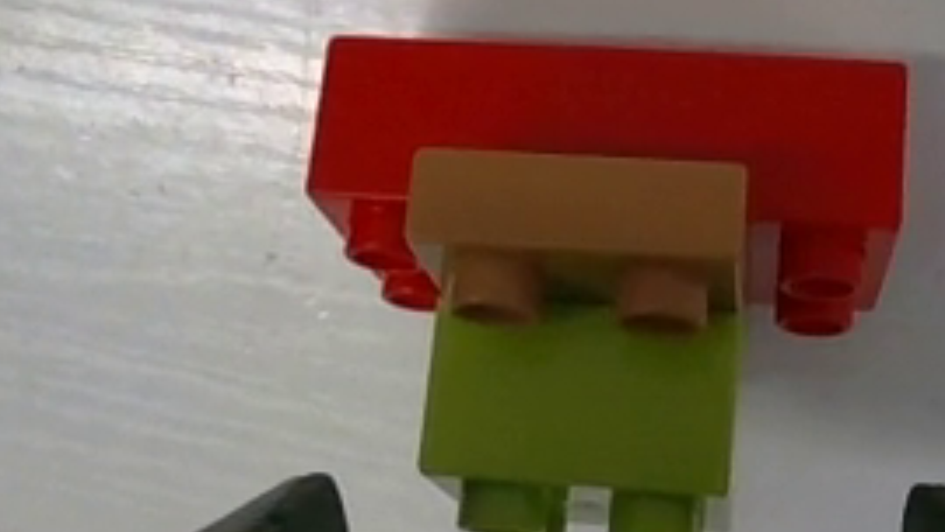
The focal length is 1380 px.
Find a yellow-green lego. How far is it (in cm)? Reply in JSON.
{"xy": [572, 407], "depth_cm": 14.1}
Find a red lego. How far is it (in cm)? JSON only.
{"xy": [813, 127], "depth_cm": 14.6}
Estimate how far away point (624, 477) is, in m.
0.14
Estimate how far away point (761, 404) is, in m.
0.19
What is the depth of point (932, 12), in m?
0.17
